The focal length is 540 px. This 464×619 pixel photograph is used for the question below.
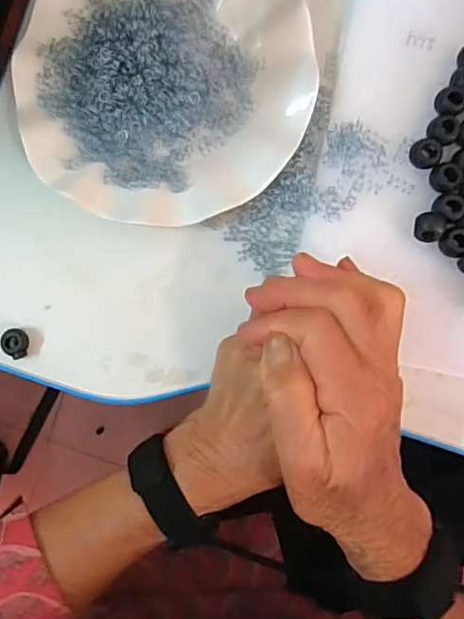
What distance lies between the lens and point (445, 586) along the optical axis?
0.946ft

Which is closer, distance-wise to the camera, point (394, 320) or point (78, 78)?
point (394, 320)

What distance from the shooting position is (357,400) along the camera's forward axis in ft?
0.832

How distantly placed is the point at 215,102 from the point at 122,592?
367 millimetres

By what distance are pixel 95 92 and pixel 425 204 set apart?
213 millimetres

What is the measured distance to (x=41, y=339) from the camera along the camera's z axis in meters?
0.340

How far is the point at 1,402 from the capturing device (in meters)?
0.976

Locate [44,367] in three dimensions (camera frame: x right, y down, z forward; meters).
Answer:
(-0.124, 0.038, 0.339)

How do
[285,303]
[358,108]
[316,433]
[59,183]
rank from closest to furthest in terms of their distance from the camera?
[316,433] → [285,303] → [59,183] → [358,108]

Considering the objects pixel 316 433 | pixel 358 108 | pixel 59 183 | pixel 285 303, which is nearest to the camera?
pixel 316 433

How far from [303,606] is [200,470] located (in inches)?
7.88

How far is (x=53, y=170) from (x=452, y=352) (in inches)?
10.53

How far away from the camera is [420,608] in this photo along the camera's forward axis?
273 millimetres

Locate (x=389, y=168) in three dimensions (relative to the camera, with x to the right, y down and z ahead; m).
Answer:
(0.092, -0.086, 0.348)

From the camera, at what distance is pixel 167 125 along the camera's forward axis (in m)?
0.338

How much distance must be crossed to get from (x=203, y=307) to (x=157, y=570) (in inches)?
8.50

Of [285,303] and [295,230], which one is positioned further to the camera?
[295,230]

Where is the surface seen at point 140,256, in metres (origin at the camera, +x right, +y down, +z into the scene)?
(-0.061, -0.035, 0.347)

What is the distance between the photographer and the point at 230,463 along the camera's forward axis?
0.306 metres

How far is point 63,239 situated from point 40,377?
9.2cm

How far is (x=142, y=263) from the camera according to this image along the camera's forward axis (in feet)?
1.137

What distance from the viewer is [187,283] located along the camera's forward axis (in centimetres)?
34.8

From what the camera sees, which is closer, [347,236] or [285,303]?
[285,303]
